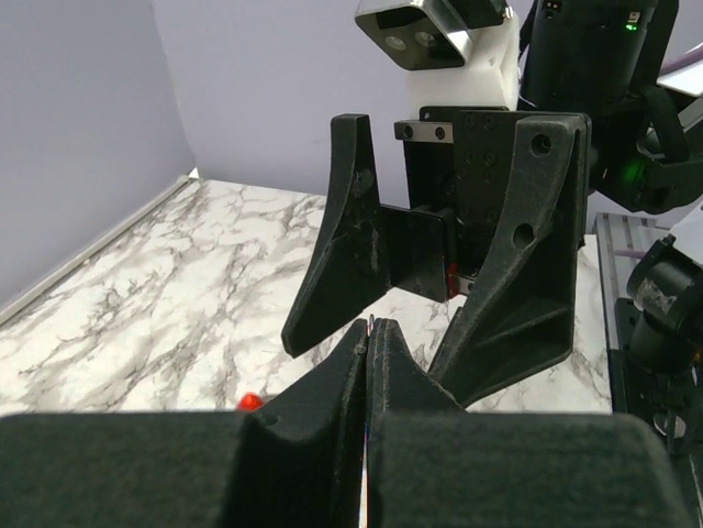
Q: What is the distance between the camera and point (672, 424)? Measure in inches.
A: 16.8 inches
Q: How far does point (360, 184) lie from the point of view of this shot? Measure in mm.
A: 243 millimeters
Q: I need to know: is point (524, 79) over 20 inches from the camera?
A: no
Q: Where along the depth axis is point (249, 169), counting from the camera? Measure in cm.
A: 92.9 centimeters
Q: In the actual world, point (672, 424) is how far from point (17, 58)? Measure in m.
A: 0.840 meters
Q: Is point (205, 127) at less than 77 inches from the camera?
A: yes
